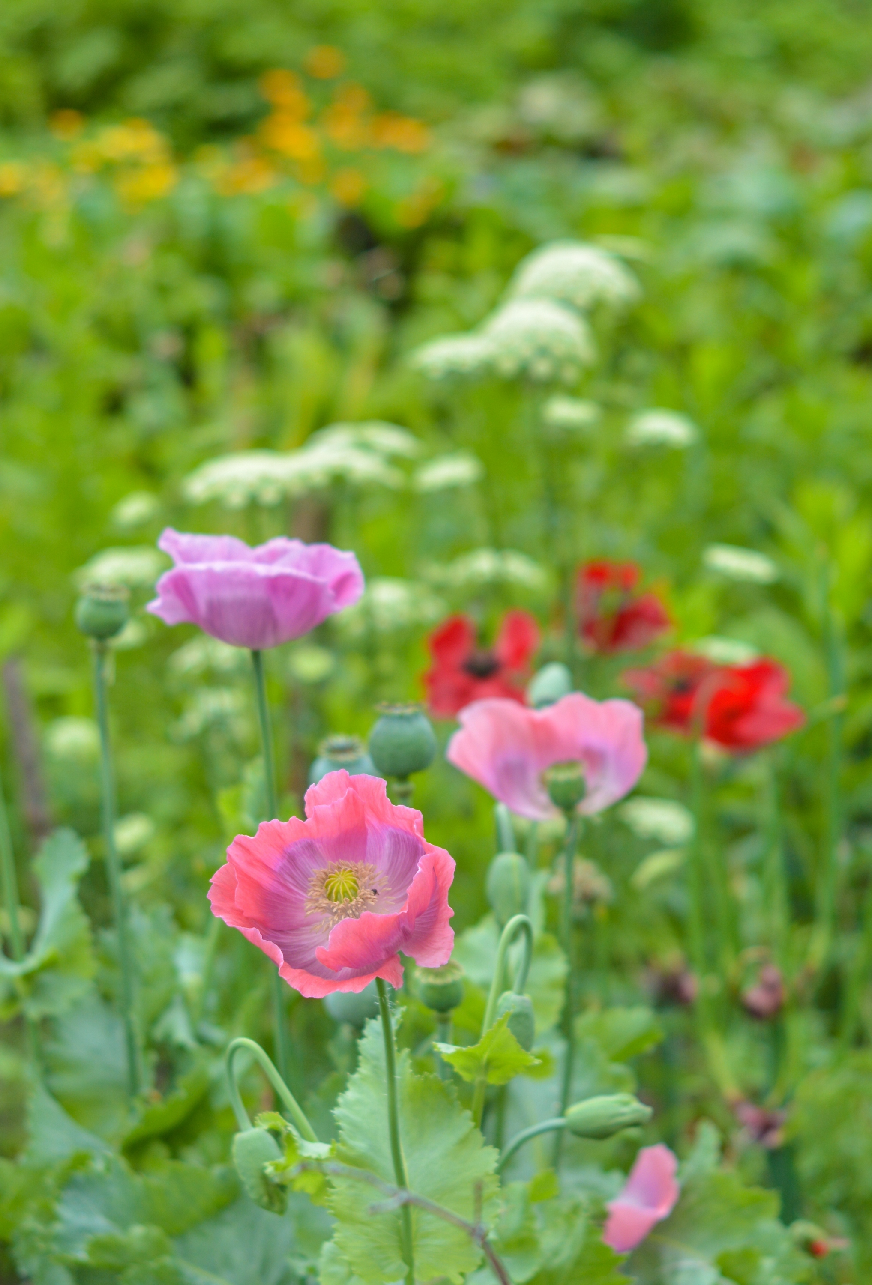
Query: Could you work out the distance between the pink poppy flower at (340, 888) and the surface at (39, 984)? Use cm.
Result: About 33.0 cm.
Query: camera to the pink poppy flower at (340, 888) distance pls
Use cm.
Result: About 68.1 cm.
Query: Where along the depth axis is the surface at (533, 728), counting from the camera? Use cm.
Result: About 85.1 cm.
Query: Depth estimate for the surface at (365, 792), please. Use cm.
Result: About 67.7 cm.
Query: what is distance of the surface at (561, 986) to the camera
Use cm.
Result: About 86.9 cm.
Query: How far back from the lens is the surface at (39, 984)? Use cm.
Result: About 95.1 cm.
